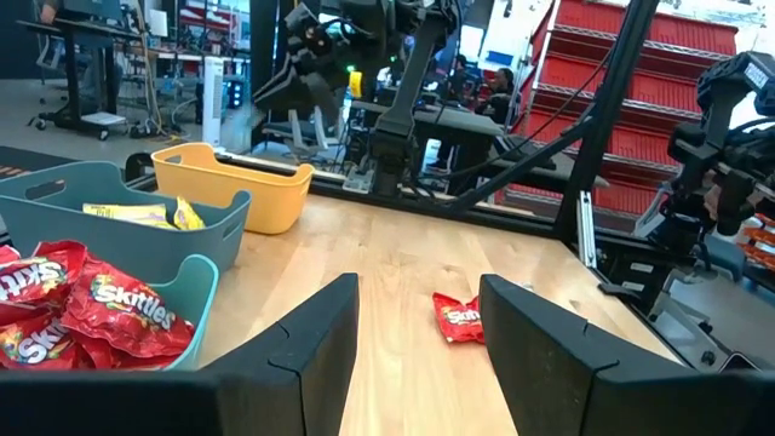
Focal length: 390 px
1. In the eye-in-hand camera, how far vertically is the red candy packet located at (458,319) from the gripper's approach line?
Down: 7.2 in
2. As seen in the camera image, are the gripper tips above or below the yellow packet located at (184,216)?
Below
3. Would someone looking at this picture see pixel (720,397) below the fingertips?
Yes
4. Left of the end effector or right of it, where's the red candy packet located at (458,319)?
Right
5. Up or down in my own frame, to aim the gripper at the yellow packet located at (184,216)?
Down
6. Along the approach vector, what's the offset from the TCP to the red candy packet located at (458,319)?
Around 10.3 in
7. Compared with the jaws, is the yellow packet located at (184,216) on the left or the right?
Left
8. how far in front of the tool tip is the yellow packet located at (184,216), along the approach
Around 11.5 in
